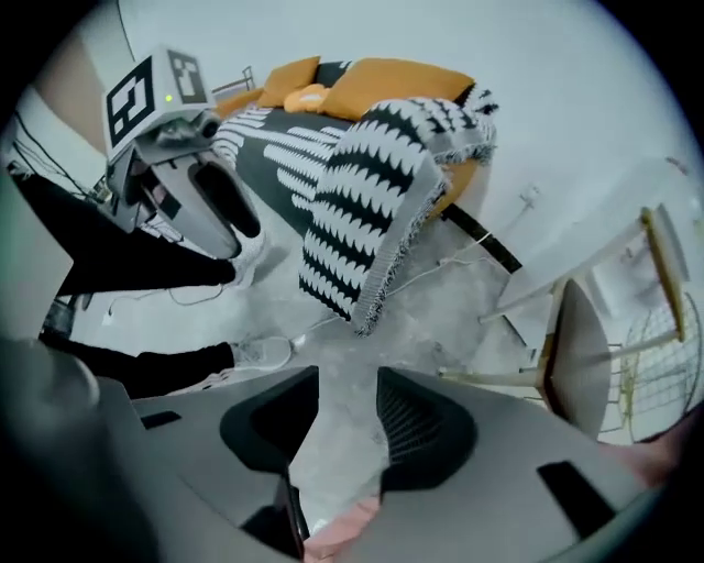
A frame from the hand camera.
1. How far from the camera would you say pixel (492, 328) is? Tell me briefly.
Depth: 44.8 cm.
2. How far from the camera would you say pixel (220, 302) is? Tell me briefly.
Depth: 44.4 cm.
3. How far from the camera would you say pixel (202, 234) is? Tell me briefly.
Depth: 10.1 cm.
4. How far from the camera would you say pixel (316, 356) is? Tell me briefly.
Depth: 40.5 cm.
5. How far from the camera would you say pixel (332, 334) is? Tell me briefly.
Depth: 42.6 cm.
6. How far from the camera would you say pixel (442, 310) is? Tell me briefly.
Depth: 45.7 cm.
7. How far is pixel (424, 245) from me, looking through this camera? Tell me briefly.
52.6 cm, roughly.
